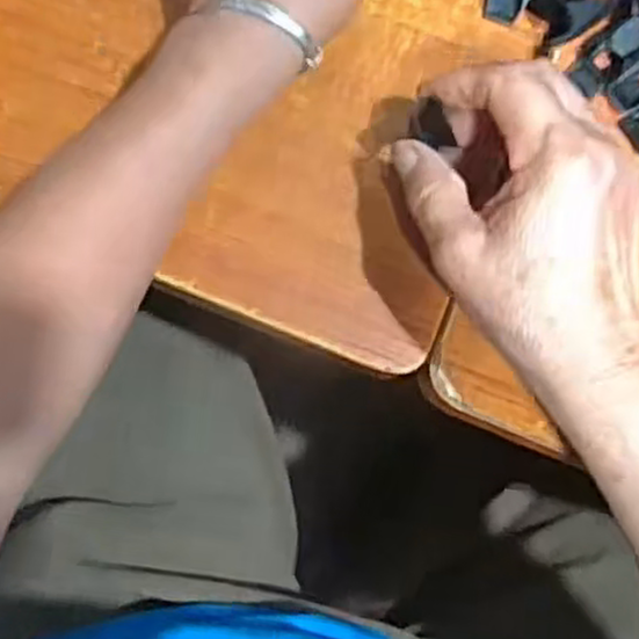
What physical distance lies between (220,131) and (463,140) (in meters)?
0.110

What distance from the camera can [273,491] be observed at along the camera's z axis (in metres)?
0.556

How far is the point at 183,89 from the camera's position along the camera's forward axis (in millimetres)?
328

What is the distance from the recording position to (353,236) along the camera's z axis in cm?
40.2

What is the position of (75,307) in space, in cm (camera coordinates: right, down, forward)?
(-8.9, -0.4, 30.4)

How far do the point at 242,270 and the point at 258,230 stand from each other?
2.1cm

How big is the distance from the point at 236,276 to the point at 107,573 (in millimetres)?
181

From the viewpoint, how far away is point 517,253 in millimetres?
325

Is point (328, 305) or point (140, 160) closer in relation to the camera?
point (140, 160)

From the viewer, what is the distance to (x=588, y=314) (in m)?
0.325

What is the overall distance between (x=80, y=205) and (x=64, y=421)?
3.17 inches

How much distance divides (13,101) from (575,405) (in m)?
0.284

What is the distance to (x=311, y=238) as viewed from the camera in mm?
401

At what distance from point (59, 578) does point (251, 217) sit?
211 millimetres

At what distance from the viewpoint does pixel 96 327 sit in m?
0.314

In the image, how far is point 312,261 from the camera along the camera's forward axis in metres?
0.399

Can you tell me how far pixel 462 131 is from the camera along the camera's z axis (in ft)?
1.252

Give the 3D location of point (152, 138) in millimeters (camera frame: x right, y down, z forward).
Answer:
(-64, -69, 321)

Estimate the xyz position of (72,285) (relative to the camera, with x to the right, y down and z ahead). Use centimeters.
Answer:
(-9.0, -1.2, 30.2)
